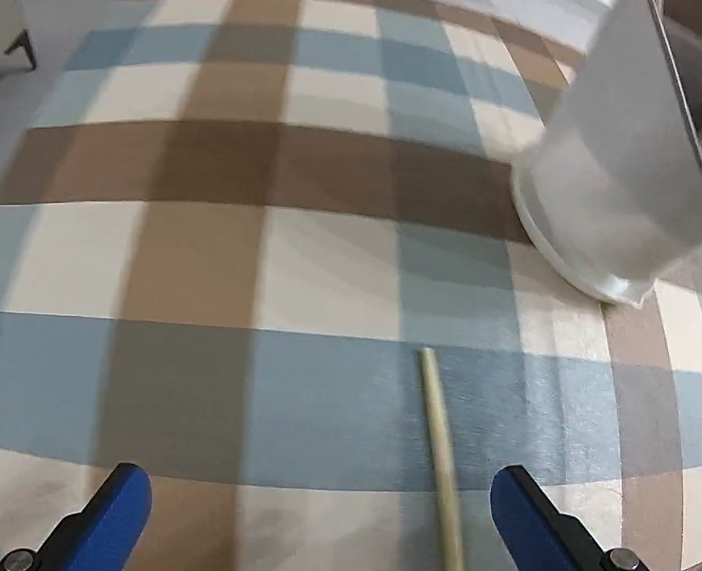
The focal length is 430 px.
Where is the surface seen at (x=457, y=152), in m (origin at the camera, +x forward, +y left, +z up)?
(0.244, -0.064, 0.081)

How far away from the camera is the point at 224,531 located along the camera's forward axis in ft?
0.43

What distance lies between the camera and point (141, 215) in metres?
0.18

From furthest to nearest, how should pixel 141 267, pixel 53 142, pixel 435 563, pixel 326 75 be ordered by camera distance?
pixel 326 75
pixel 53 142
pixel 141 267
pixel 435 563

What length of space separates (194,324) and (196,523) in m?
0.08

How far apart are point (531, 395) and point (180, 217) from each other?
0.18 m

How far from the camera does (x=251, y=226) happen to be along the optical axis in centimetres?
19.2

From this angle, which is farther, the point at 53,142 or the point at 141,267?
the point at 53,142

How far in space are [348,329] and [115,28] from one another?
307 millimetres

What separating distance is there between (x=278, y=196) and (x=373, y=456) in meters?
0.13

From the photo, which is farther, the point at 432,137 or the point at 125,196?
the point at 432,137

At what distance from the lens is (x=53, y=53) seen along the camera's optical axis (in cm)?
81.5

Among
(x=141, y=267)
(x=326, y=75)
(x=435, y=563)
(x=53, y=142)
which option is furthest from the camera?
(x=326, y=75)

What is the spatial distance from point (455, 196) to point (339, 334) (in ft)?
0.34

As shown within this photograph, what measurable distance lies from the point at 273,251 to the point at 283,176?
1.77 inches

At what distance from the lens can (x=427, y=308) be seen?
0.19 m

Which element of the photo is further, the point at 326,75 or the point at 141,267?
the point at 326,75

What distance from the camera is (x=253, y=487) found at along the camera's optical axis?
14.1cm

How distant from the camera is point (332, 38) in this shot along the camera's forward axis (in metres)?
0.28

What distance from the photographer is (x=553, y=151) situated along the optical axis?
18.7cm

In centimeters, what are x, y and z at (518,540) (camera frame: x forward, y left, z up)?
(8.6, -4.3, -6.1)

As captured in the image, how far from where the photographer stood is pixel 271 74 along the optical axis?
24.9 cm

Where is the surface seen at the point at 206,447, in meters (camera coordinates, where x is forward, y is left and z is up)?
(0.145, 0.054, -0.059)
